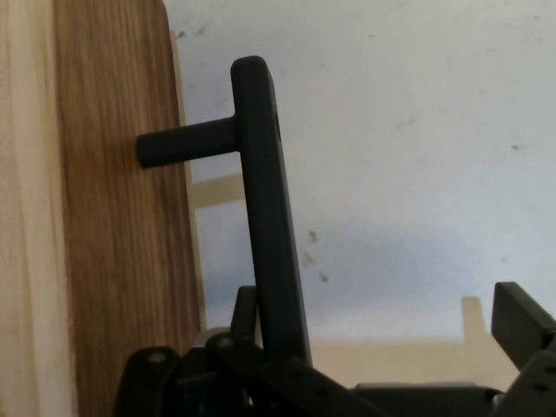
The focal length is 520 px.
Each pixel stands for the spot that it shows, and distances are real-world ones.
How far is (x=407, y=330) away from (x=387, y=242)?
0.141ft

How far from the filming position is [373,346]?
25.4 centimetres

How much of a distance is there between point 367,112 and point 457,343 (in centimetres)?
12.3

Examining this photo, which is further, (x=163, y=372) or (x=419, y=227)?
(x=419, y=227)

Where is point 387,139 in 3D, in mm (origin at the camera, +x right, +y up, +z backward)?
(56, 35, -272)

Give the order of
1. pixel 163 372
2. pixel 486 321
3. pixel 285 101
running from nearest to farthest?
pixel 163 372 → pixel 486 321 → pixel 285 101

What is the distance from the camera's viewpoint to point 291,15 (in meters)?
0.298

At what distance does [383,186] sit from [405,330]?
7.2 centimetres

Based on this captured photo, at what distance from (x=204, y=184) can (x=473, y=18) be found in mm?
166

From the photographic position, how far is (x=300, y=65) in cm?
29.1

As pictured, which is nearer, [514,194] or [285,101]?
[514,194]

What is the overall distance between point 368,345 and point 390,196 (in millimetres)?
74

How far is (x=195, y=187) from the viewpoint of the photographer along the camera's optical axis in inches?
11.54

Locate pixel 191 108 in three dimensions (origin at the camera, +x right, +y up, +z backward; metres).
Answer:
(-0.050, 0.057, -0.303)

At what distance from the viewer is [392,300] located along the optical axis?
10.10 inches

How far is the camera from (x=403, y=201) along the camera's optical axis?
0.264 metres

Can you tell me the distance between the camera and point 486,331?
244mm

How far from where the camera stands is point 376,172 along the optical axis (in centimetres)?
27.0

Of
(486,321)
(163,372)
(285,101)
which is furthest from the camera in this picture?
(285,101)

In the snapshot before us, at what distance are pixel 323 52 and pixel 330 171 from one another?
0.222 ft

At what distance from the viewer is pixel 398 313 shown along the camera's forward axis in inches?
10.03

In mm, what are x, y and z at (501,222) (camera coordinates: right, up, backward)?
(106, -7, -252)

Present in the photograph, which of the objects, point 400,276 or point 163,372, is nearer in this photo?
point 163,372
